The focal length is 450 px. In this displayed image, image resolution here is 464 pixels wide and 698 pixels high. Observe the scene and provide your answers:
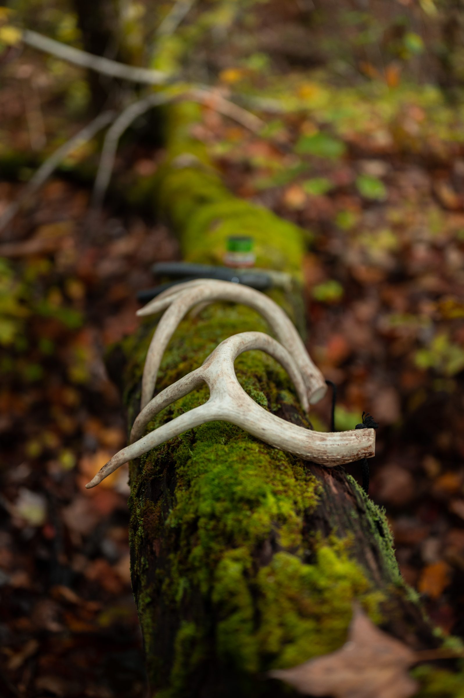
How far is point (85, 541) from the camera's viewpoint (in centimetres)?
332

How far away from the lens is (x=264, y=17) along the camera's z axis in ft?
33.3

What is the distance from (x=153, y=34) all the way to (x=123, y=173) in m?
2.53

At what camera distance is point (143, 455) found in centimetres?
169

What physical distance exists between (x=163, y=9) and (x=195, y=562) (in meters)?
10.1

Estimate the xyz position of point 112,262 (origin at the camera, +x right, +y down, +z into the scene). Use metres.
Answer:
(-1.42, -1.03, 5.38)

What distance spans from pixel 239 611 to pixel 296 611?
14cm

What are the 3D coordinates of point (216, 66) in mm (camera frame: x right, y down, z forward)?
(-295, -5421, 8672)

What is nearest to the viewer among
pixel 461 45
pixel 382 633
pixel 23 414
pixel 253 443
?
pixel 382 633

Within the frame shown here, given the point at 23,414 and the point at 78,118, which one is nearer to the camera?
the point at 23,414

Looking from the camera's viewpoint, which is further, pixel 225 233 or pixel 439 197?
pixel 439 197

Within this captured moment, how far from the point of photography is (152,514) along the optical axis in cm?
146

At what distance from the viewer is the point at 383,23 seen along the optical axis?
822 cm

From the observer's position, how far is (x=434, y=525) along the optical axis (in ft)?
9.71

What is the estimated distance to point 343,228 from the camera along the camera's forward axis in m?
4.93

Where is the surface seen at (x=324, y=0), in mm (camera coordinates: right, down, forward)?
(1968, -7439, 9656)

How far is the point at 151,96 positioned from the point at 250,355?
5.78 metres

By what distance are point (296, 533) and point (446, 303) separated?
2.50m

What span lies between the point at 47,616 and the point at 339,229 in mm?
4313

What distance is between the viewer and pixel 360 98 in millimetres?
6785

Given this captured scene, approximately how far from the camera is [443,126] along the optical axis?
239 inches

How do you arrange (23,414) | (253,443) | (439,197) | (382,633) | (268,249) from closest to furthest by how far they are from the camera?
(382,633)
(253,443)
(268,249)
(23,414)
(439,197)

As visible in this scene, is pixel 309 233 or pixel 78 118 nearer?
pixel 309 233
